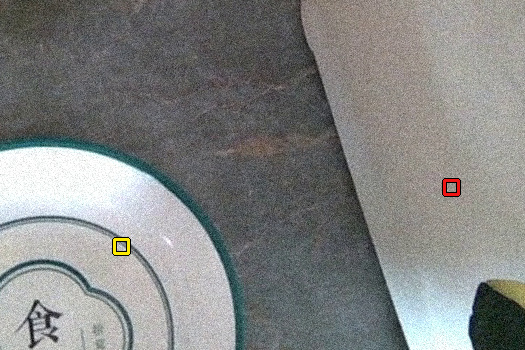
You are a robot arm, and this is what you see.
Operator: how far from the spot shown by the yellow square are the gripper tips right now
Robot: 174mm.
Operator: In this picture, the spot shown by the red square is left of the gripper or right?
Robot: Right.
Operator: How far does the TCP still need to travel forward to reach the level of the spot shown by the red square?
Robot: 125mm.
